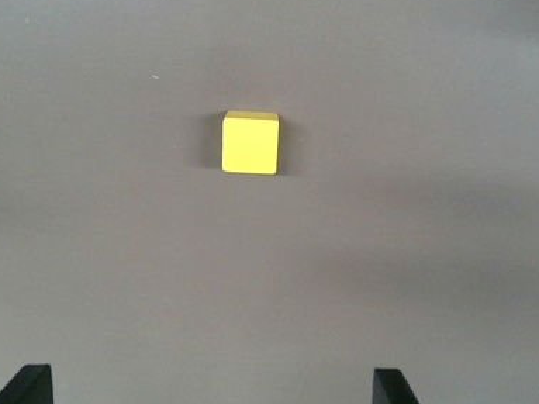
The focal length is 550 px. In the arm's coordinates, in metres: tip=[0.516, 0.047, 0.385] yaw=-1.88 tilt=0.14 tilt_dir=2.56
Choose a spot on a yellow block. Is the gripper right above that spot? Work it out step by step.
Yellow block: pixel (248, 131)
Spot straight below the gripper: (252, 155)
Offset right in the image ≈ -0.003 m
Offset up in the image ≈ 0.022 m
Image right, in the arm's axes = (cos(yaw), sin(yaw)) = (cos(-1.88), sin(-1.88)) = (-0.304, -0.953)
Image up, in the arm's axes = (-sin(yaw), cos(yaw)) = (0.953, -0.304)
Move = offset right × image right + offset up × image up = -0.003 × (-0.304, -0.953) + 0.022 × (0.953, -0.304) = (0.022, -0.004) m
Goal = tip + move = (0.516, 0.047) + (0.022, -0.004) = (0.538, 0.043) m
Length of the move = √(0.022² + (-0.004)²) = 0.022 m
Lined up (within 0.02 m)? 0.022 ≥ 0.02, so no
